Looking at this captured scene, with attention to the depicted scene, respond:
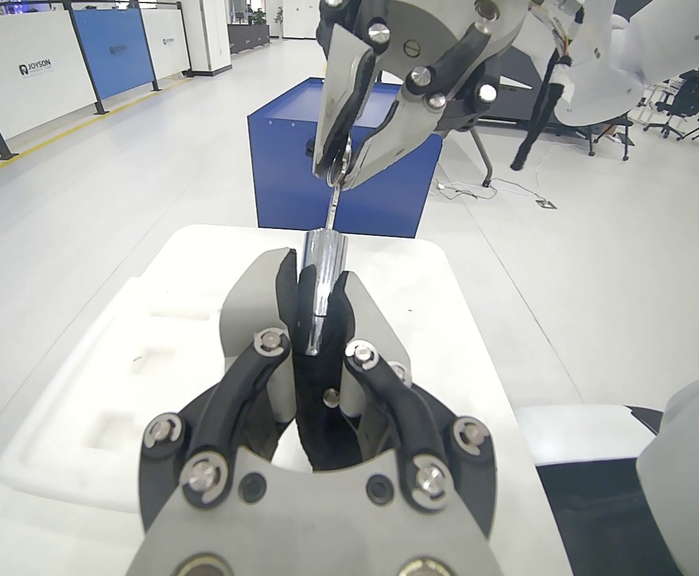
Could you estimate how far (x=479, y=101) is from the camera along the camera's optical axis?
128 millimetres

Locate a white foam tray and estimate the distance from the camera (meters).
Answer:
(121, 374), 0.342 meters

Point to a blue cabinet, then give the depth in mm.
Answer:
[285, 147], 628 mm

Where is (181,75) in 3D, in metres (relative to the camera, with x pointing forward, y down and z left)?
(4.831, -3.835, 3.006)

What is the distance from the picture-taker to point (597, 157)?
3.36 m

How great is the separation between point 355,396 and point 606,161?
177.73 inches

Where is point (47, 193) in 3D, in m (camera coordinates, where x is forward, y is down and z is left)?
(1.751, -0.649, 2.072)

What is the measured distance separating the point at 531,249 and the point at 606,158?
261.8cm

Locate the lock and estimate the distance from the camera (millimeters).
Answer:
[324,254], 125 millimeters

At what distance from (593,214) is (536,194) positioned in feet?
1.36

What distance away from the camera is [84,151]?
2288 mm

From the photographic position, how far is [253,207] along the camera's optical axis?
185.8cm

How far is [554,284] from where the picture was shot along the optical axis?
164.5 cm

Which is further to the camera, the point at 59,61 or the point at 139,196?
the point at 59,61

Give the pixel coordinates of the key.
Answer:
[331,211]

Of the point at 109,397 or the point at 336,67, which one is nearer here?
the point at 336,67

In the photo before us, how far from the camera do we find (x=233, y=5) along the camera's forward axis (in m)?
5.28

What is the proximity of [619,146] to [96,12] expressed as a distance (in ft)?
21.51

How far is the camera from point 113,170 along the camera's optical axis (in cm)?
206.2

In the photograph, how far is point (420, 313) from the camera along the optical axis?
52.8 centimetres

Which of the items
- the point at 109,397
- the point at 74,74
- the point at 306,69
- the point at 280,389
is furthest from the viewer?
the point at 306,69
